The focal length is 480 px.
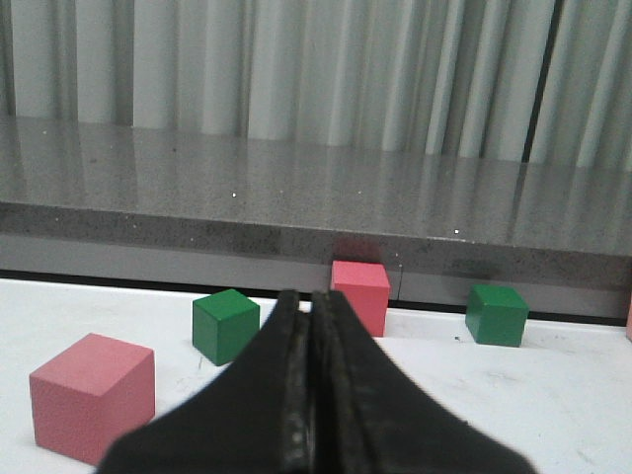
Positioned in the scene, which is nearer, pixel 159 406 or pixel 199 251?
pixel 159 406

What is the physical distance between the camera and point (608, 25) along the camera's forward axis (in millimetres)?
1093

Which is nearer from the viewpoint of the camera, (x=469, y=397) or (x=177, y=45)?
(x=469, y=397)

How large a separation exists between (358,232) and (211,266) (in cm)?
18.4

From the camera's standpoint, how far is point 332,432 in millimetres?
78

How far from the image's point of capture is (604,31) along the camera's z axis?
3.608ft

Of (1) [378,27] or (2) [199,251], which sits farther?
(1) [378,27]

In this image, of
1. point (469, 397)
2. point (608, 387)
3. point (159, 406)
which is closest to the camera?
point (159, 406)

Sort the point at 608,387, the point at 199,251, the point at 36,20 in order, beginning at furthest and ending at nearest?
the point at 36,20 > the point at 199,251 > the point at 608,387

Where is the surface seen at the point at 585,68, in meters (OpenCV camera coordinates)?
(0.623, -0.340, 1.134)

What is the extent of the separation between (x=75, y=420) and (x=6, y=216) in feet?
1.118

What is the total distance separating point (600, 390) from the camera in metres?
0.473

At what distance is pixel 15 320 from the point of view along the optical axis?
1.651ft

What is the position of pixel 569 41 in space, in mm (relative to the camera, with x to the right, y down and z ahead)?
(571, -391, 1105)

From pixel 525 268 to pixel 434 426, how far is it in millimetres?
564

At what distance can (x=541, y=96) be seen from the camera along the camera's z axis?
1.145m

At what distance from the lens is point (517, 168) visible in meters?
1.071

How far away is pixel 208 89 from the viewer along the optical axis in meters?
1.129

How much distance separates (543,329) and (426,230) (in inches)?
7.03

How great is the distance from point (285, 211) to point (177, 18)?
0.707 metres

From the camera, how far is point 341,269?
1.794 feet

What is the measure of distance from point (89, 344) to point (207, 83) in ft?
2.804

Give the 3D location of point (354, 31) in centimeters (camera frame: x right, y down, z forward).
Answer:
(8.4, -41.6, 110.2)
